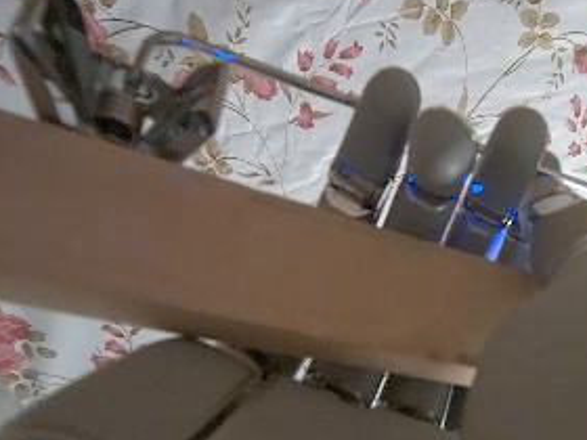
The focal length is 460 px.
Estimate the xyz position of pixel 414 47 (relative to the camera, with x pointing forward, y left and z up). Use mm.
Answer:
(508, -132, 169)

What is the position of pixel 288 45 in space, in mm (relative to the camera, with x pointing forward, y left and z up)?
(517, -2, 160)

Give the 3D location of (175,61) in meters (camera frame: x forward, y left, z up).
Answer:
(0.528, 0.106, 0.138)

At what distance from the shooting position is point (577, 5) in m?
0.48

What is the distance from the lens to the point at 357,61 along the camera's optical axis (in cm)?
51.7

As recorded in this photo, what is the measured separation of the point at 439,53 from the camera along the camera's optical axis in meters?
0.51

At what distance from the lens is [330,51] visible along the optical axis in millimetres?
515

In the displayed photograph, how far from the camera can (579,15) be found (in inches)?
19.01

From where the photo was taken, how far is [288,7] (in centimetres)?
50.5

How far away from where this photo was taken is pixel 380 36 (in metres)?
0.51

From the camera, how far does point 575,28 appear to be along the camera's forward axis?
487mm

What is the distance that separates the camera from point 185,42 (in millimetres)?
513
